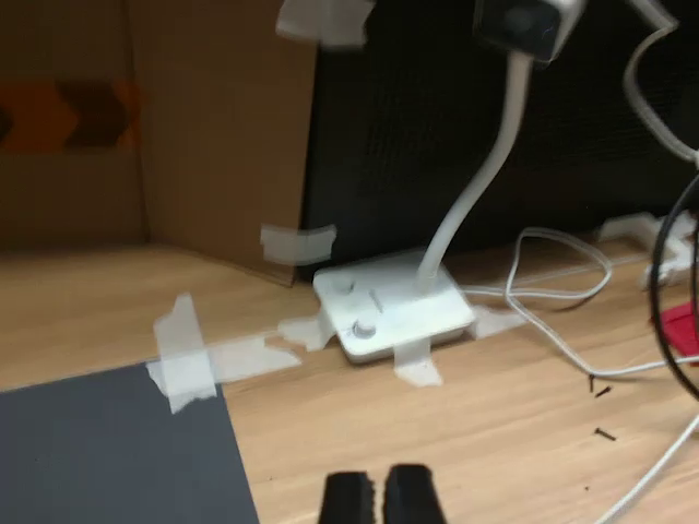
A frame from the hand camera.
Could you estimate how far the spot at pixel <311, 234> is from the camera (millimetres)? Its depth is about 500 mm.
Straight-line distance, the mat seen at <108, 447> to the spot at pixel <311, 234> (millimetres)? They're about 201 mm apart.
With the mat seen at <108, 447> as zero, what's the depth of the white lamp-style stand seen at <392, 312> (millimetres)? Depth difference is 86 mm.
distance from camera to the spot at pixel <516, 31> (millimetres)? Roughly 363 mm.
Determine the distance from the spot at pixel <191, 456> to the spot at pixel <84, 484>. Give it in millimetres. Looks like 62 mm.
the depth at the spot at pixel <284, 484> (millimetres)? The camera is 406 mm from the spot at pixel <284, 484>.
I'm trying to figure out if the spot at pixel <370, 230> or the spot at pixel <191, 456> is closer to the camera. Which? Going with the spot at pixel <191, 456>.
